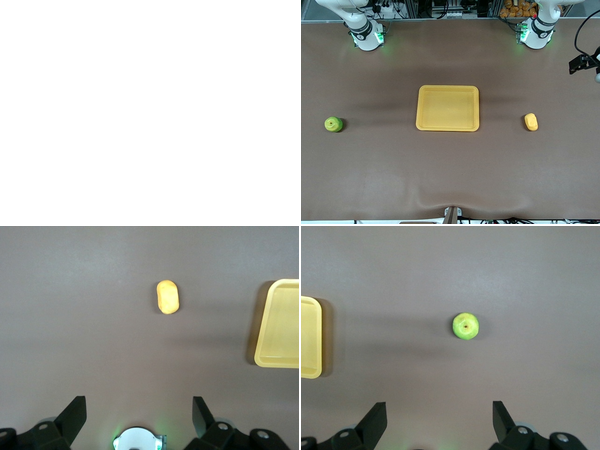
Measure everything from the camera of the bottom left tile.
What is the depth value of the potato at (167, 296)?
0.486 m from the camera.
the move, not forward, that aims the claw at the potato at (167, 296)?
The offset is 0.055 m right and 0.150 m up.
